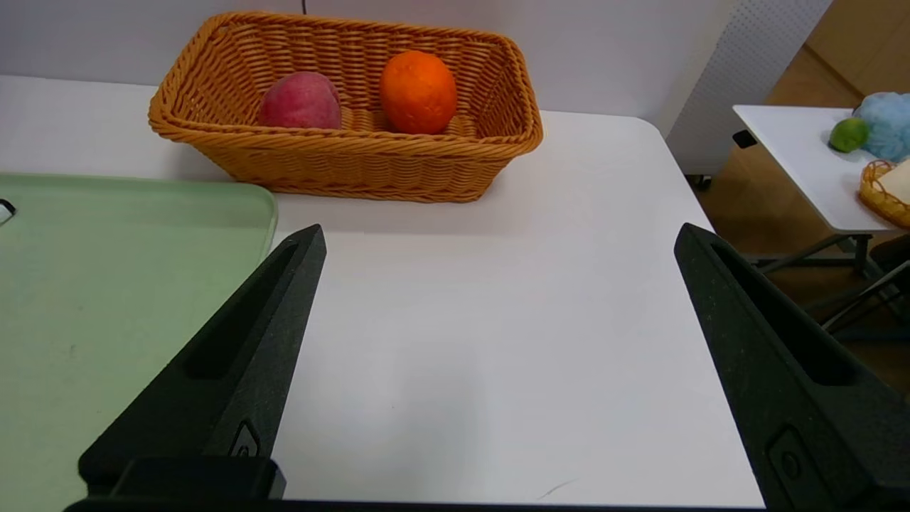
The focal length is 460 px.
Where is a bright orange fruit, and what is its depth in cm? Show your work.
Position in the image: (418, 94)
Opposite edges: (379, 92), (456, 92)
Size in pixels = 456 - 379 = 77 px
Real size ≈ 7.0 cm
Distance from the camera = focal length × real size / size in pixels = 460 × 7.0 / 77 = 41.8 cm
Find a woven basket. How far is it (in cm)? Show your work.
Position in the image: (358, 161)
Opposite edges: (157, 91), (541, 125)
Size in pixels = √((541 - 157)² + (125 - 91)²) = 386 px
Real size ≈ 29.3 cm
Distance from the camera = focal length × real size / size in pixels = 460 × 29.3 / 386 = 34.9 cm
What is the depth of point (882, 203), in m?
0.87
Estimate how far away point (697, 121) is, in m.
1.47
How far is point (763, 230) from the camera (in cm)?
164.2
